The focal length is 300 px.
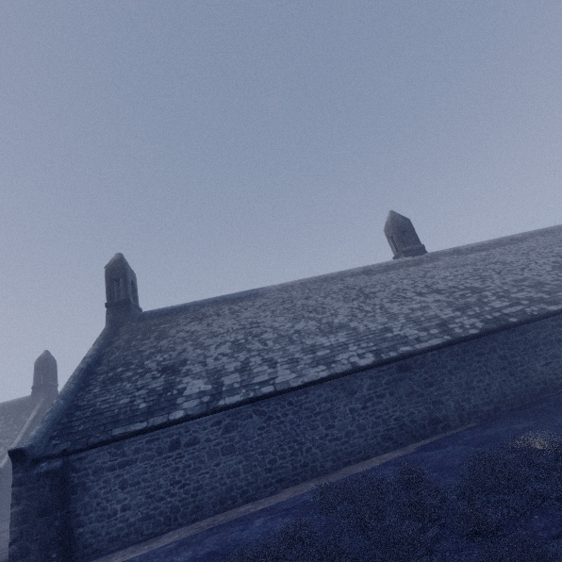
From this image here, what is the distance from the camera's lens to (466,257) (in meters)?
20.1

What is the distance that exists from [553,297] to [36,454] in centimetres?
2069

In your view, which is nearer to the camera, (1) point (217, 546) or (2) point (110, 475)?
(1) point (217, 546)

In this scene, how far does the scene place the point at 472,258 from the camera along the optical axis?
1972 cm

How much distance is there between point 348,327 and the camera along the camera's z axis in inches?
528

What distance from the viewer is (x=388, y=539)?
438cm

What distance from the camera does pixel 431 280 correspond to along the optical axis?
1716 cm

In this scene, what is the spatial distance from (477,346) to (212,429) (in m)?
10.5

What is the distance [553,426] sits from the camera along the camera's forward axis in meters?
7.96

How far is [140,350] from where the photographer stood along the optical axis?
13.8 meters

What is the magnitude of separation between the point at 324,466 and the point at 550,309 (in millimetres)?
11568

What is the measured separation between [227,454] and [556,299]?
50.6ft

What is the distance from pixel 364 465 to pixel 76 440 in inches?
353

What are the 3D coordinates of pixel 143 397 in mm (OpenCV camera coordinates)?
(-4898, 4188, 10861)

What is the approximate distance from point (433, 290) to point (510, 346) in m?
4.52

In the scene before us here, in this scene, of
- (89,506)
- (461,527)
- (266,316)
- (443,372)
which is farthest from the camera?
(266,316)

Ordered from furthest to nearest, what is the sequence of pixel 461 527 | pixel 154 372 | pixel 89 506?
1. pixel 154 372
2. pixel 89 506
3. pixel 461 527

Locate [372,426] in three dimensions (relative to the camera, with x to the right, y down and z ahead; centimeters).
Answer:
(318, 505, 1035)

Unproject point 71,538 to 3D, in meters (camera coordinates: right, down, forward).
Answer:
(-5.84, 7.21, 8.49)

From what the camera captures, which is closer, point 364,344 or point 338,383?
point 338,383

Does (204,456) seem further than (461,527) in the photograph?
Yes

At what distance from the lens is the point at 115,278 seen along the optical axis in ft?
57.0

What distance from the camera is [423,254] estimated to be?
68.9 feet
